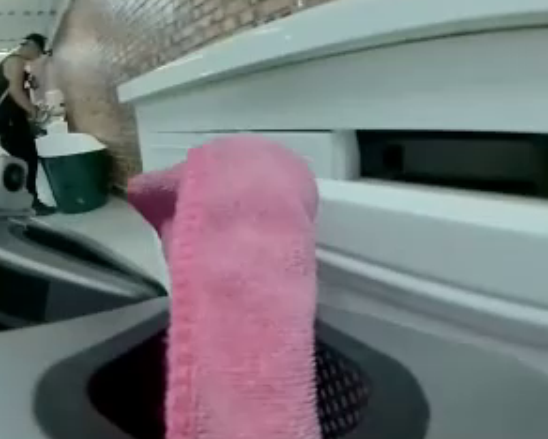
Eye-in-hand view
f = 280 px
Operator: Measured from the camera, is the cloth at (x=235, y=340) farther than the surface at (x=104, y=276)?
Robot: no
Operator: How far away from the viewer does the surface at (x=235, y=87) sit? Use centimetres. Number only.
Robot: 44
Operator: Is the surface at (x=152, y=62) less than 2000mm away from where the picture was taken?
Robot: yes
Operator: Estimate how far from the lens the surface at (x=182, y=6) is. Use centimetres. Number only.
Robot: 110
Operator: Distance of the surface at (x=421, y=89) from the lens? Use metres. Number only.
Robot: 0.26
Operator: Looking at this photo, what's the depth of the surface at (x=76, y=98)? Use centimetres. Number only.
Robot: 307
